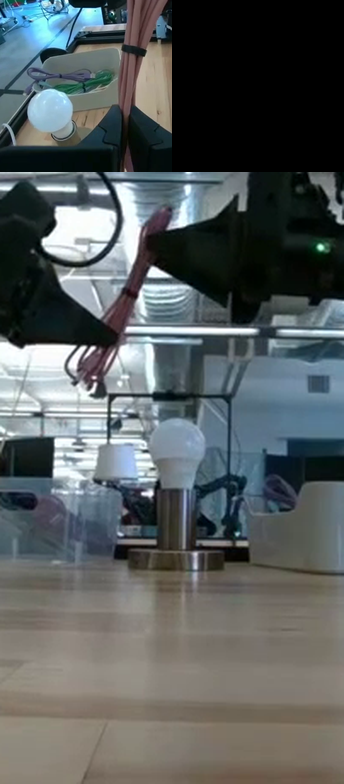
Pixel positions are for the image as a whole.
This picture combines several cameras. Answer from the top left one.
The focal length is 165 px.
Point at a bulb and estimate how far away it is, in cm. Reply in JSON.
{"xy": [50, 109], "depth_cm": 20.4}
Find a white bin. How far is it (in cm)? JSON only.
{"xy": [97, 96], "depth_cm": 34.1}
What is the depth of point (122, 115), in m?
0.091
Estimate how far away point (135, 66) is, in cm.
9.0
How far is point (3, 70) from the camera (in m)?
2.262
